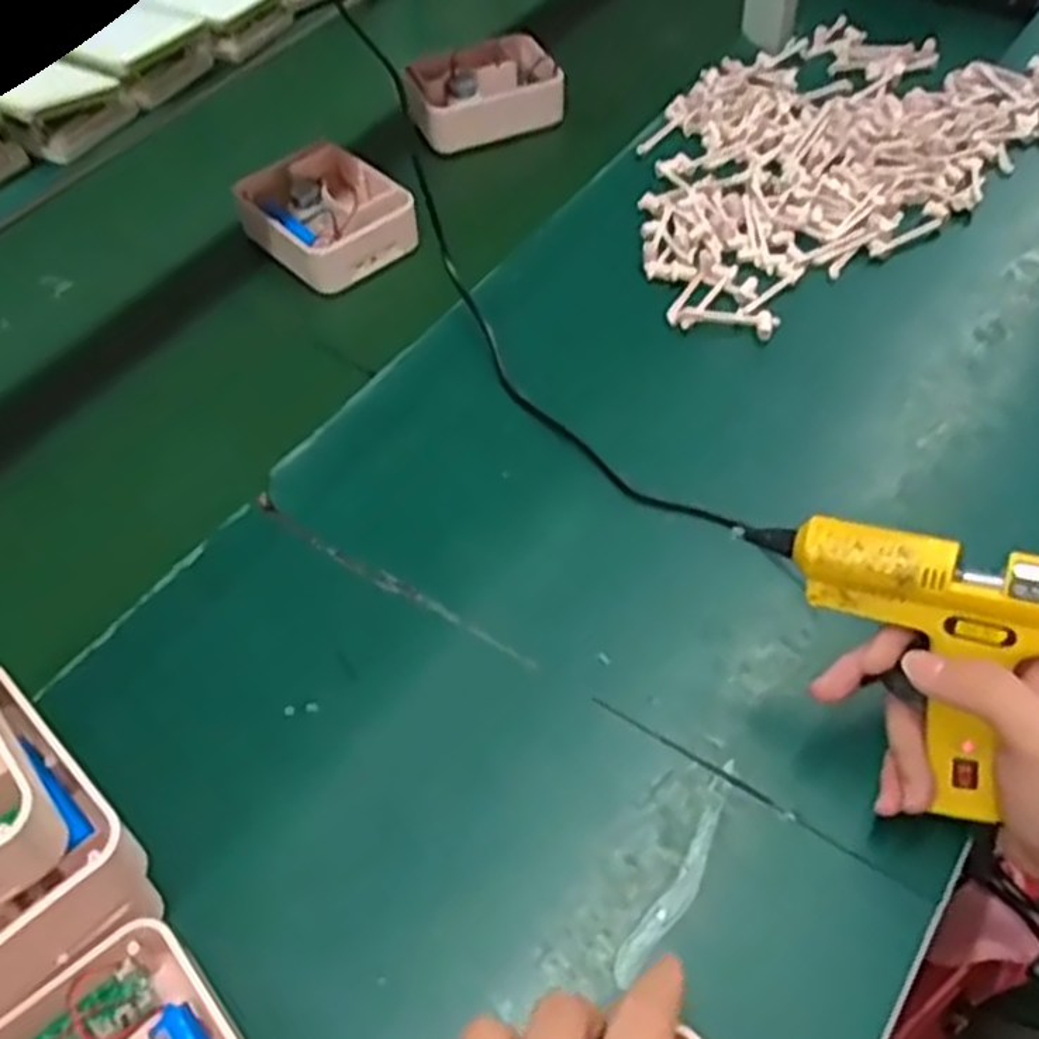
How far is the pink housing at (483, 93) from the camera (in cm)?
88.5
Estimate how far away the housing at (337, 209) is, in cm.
78.4
